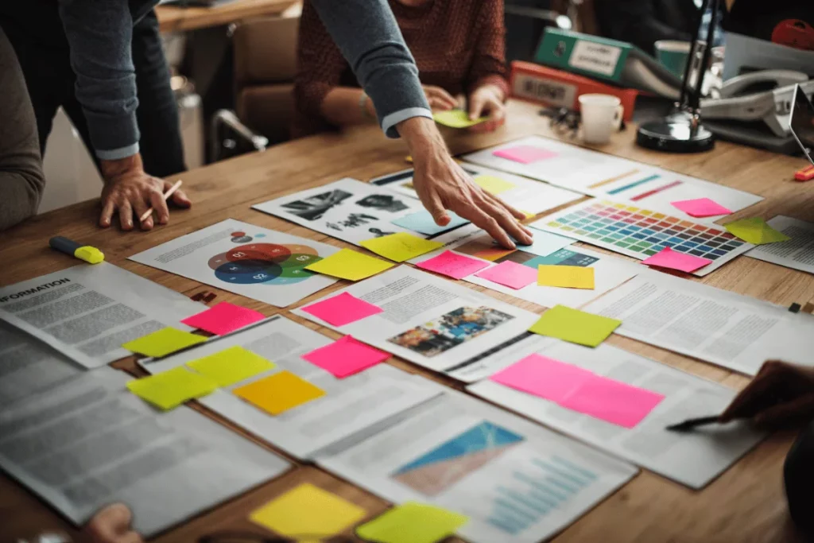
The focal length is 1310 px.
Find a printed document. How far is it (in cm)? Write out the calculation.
Pixel: (651, 431)
Edge pixels: (470, 386), (751, 447)
Size in the image = sqrt((751 - 470)^2 + (447 - 386)^2) = 288 px
Actual size ≈ 29.4 cm
Depth = focal length * actual size / size in the image = 1310 * 29.4 / 288 = 133.7 cm
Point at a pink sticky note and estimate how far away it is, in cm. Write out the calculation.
Pixel: (543, 377)
Edge pixels: (493, 375), (591, 378)
Size in the image = sqrt((591 - 493)^2 + (378 - 375)^2) = 98 px
Actual size ≈ 10.7 cm
Depth = focal length * actual size / size in the image = 1310 * 10.7 / 98 = 143.0 cm
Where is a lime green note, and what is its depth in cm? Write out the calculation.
Pixel: (172, 387)
Edge pixels: (128, 389), (216, 383)
Size in the image = sqrt((216 - 128)^2 + (389 - 383)^2) = 88 px
Actual size ≈ 9.4 cm
Depth = focal length * actual size / size in the image = 1310 * 9.4 / 88 = 139.9 cm
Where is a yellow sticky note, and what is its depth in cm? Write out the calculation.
Pixel: (575, 326)
Edge pixels: (532, 324), (615, 329)
Size in the image = sqrt((615 - 532)^2 + (329 - 324)^2) = 83 px
Actual size ≈ 9.6 cm
Depth = focal length * actual size / size in the image = 1310 * 9.6 / 83 = 151.5 cm
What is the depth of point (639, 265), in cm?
168.2
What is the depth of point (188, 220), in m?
1.814
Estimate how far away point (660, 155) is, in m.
2.124
